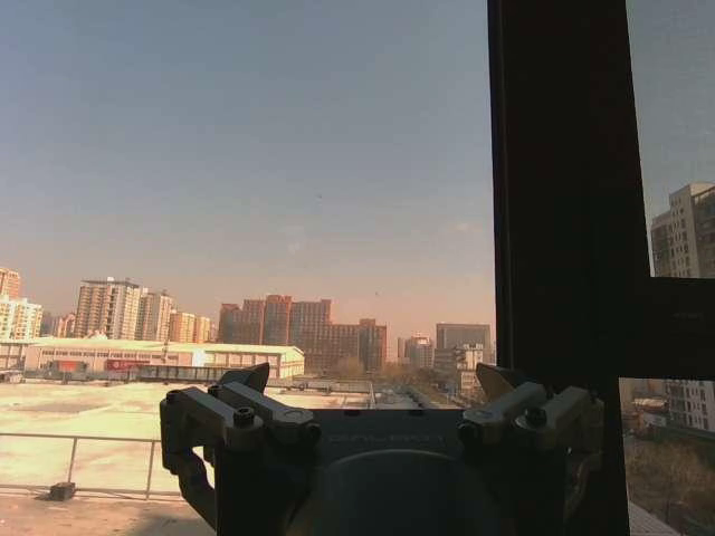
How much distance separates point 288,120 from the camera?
1.643 ft

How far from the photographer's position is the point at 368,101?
0.498 metres

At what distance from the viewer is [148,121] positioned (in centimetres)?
50.1

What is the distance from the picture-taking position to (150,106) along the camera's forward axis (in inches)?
19.71

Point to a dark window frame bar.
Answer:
[559, 190]

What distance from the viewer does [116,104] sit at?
0.501m

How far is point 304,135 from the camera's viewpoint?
501 millimetres

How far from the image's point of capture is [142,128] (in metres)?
0.500
